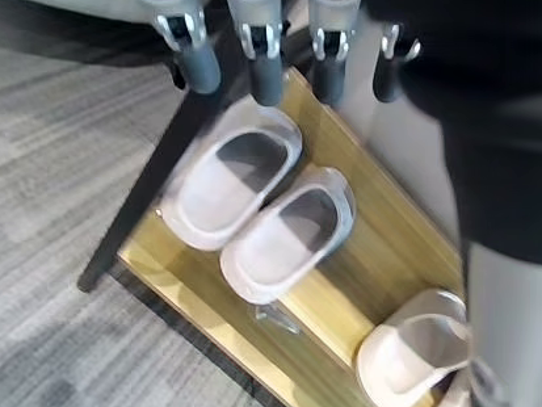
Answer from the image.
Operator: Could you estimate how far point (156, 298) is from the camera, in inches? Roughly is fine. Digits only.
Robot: 27
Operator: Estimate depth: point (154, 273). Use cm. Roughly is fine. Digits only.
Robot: 60
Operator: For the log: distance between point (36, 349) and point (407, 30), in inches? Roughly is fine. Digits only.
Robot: 25
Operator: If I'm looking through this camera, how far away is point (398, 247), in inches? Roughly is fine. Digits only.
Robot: 24
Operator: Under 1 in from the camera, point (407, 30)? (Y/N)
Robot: N
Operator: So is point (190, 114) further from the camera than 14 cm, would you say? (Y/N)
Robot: Y
